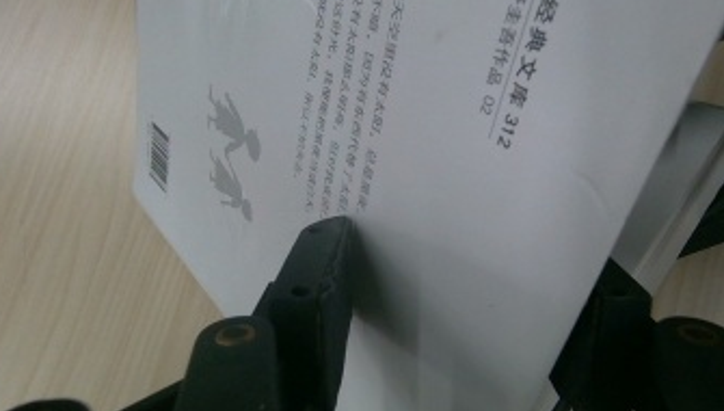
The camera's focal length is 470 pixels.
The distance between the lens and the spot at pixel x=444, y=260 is 8.7 cm.
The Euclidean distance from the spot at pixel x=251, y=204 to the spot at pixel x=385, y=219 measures 7.3 cm.
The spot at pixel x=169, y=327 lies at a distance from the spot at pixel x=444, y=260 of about 20.9 cm.
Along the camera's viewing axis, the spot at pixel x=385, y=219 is 9.6 cm out.
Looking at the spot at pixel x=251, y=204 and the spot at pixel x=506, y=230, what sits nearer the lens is the spot at pixel x=506, y=230.
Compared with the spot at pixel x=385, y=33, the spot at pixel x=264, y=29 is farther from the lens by 3.5 cm.
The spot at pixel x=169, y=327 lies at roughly 25.2 cm from the camera.
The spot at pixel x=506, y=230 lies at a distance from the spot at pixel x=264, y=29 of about 8.5 cm.
